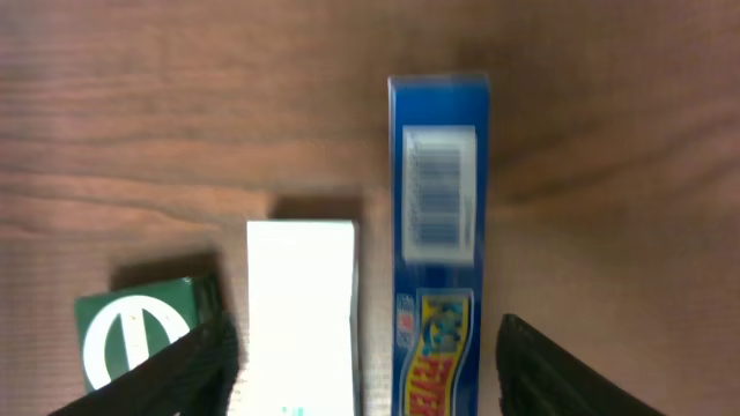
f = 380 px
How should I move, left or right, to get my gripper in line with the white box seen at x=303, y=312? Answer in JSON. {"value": "left"}
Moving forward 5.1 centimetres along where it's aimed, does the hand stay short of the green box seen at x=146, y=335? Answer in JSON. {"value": true}
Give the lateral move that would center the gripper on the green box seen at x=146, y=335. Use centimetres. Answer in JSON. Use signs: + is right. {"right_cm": -10.7}
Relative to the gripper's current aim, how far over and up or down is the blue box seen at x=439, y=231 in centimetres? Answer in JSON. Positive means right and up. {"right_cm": 1.9, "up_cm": 2.5}
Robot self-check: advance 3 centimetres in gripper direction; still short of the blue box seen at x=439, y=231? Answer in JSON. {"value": false}
